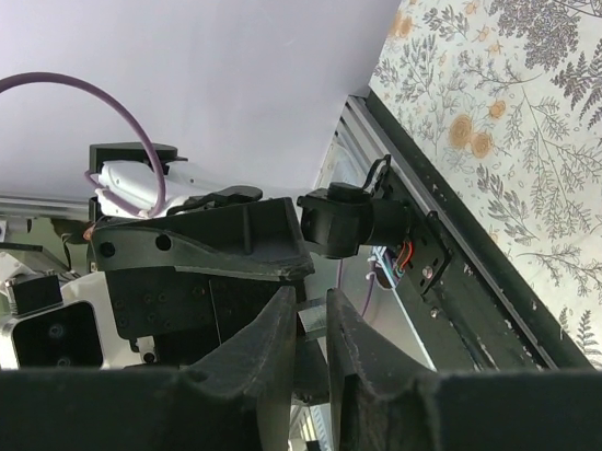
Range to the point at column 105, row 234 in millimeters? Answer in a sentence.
The depth is 212 mm.
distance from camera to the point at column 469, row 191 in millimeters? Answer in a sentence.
It's roughly 471 mm from the lens.
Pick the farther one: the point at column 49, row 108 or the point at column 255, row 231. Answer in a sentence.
The point at column 49, row 108 is the farther one.
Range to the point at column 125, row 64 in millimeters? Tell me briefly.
663 mm, roughly.
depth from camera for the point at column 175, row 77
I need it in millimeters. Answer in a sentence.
The point at column 175, row 77 sits about 692 mm away.
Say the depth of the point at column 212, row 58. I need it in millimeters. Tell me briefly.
Estimated at 686 mm.
